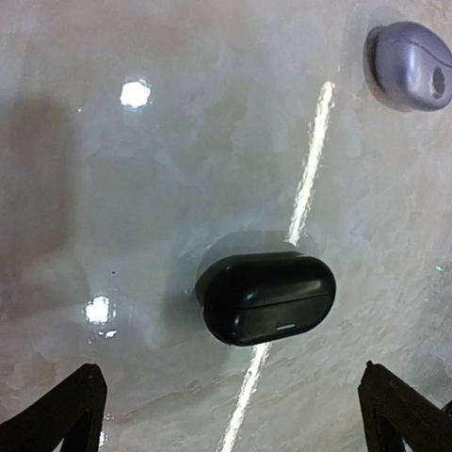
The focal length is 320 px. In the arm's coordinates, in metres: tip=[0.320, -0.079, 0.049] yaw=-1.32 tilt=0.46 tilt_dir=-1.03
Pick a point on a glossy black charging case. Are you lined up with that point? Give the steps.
Glossy black charging case: at (257, 298)
Where the gripper would land: (182, 308)
Error right in the picture ≈ 0.025 m
Error up in the picture ≈ 0.012 m
Picture right, in the arm's axes = (cos(yaw), sin(yaw)) = (cos(-1.32), sin(-1.32)) = (0.248, -0.969)
Picture up, in the arm's axes = (-sin(yaw), cos(yaw)) = (0.969, 0.248)
Move = error right * picture right + error up * picture up = 0.025 * (0.248, -0.969) + 0.012 * (0.969, 0.248) = (0.018, -0.021) m
Target = tip + move = (0.320, -0.079) + (0.018, -0.021) = (0.338, -0.100) m
Distance to move = sqrt(0.018^2 + (-0.021)^2) = 0.028 m
Lined up (within 0.02 m)? 0.028 >= 0.02, so no
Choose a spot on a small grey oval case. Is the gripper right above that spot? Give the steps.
Small grey oval case: at (414, 63)
Where the gripper would land: (182, 308)
Error right in the picture ≈ 0.113 m
Error up in the picture ≈ 0.115 m
Picture right, in the arm's axes = (cos(yaw), sin(yaw)) = (cos(-1.32), sin(-1.32)) = (0.248, -0.969)
Picture up, in the arm's axes = (-sin(yaw), cos(yaw)) = (0.969, 0.248)
Move = error right * picture right + error up * picture up = 0.113 * (0.248, -0.969) + 0.115 * (0.969, 0.248) = (0.139, -0.081) m
Target = tip + move = (0.320, -0.079) + (0.139, -0.081) = (0.459, -0.160) m
Distance to move = sqrt(0.139^2 + (-0.081)^2) = 0.161 m
Lined up (within 0.02 m)? 0.161 >= 0.02, so no
